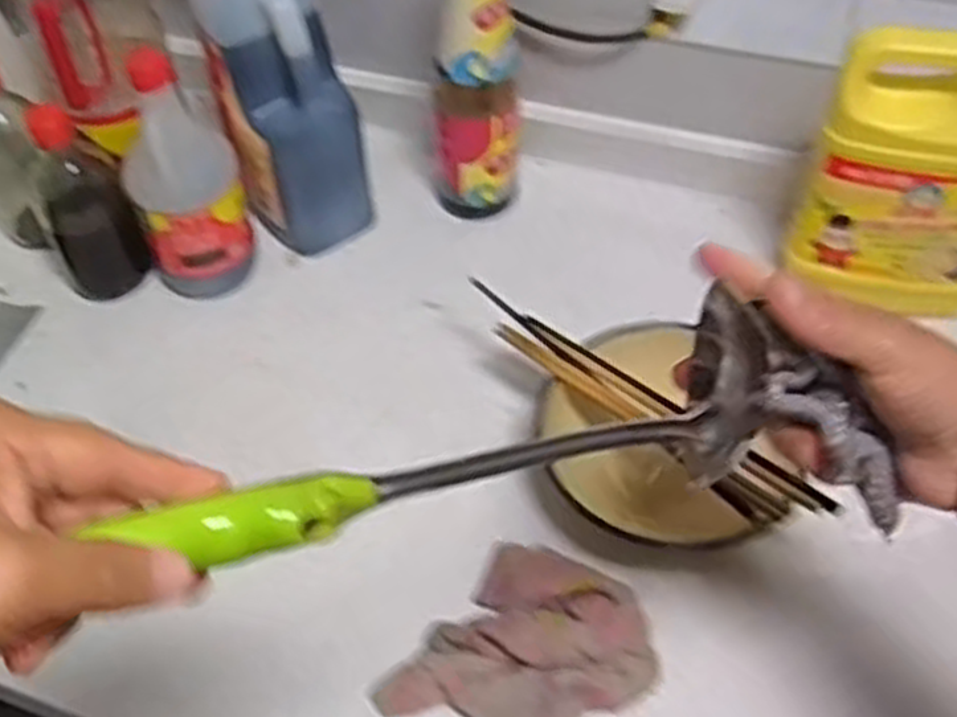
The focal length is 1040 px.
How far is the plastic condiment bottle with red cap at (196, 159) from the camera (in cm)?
81.3
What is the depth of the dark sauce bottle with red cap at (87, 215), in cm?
83.6
